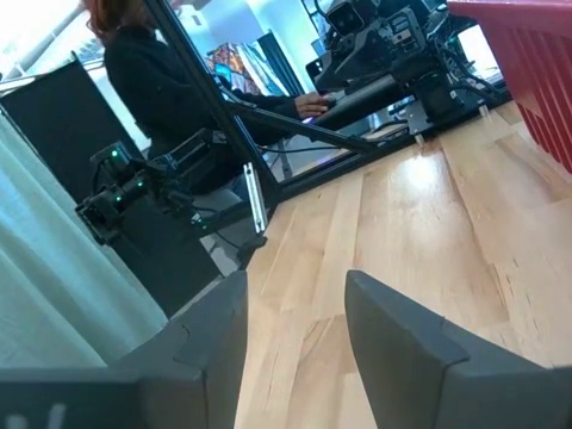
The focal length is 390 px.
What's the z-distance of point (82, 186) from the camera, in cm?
The camera is 232.0 cm from point (82, 186).
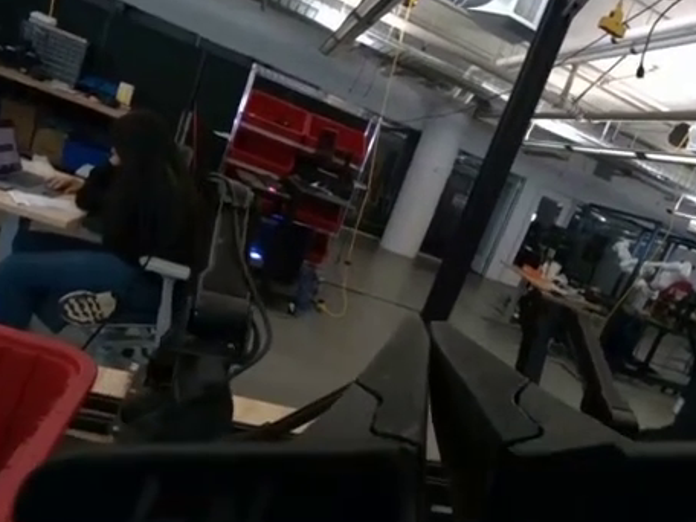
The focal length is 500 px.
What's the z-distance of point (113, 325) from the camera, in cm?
The camera is 195.0 cm from point (113, 325).
